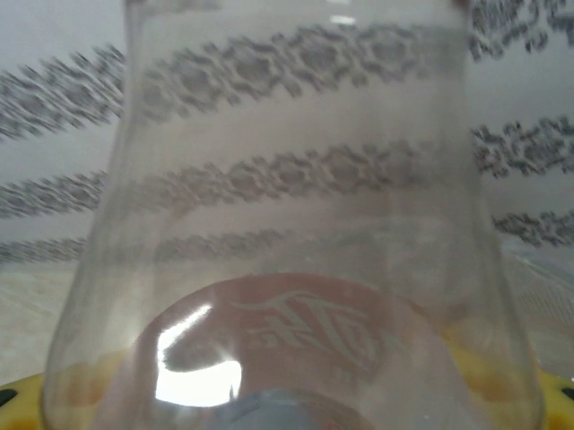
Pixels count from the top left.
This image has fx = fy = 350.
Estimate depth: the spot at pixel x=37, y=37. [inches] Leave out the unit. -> 11.7
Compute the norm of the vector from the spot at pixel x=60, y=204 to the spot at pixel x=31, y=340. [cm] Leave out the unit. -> 28.4
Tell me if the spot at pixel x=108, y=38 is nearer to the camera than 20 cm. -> No
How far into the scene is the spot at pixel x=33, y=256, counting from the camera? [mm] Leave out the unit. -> 653
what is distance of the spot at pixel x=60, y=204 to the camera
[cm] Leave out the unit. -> 50.0
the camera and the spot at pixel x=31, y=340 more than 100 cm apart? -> No
